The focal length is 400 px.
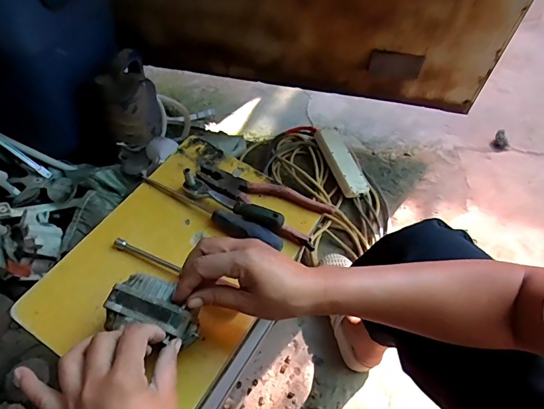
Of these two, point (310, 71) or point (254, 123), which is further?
point (254, 123)

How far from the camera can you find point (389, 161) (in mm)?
1190

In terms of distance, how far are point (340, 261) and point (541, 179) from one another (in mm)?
718

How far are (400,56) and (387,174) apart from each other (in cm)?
32.8

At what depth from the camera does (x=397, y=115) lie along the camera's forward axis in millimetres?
1312

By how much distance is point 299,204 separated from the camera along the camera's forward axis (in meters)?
0.549

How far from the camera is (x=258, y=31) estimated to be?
1004mm

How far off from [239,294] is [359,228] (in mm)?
696

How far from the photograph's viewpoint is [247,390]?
0.820 metres

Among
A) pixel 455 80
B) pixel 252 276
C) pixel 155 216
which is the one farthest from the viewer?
pixel 455 80

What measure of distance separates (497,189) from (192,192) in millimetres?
970

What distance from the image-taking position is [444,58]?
96.9cm

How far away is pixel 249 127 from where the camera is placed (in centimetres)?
128.3

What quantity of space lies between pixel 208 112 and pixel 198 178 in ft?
2.499

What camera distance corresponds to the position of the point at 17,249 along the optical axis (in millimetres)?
829

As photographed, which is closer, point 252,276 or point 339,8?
point 252,276

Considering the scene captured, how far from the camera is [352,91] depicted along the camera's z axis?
44.29 inches

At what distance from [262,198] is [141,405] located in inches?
12.50

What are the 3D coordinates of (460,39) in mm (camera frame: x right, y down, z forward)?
(438, -384, 927)

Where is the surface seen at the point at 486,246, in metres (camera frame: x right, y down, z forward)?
(0.566, 0.111, 1.051)

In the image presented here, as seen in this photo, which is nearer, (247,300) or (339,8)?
(247,300)

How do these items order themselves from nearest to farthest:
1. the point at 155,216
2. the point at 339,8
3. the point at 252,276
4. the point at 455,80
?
the point at 252,276 → the point at 155,216 → the point at 339,8 → the point at 455,80

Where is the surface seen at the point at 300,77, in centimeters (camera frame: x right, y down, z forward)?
(8.1, -35.5, 111.4)
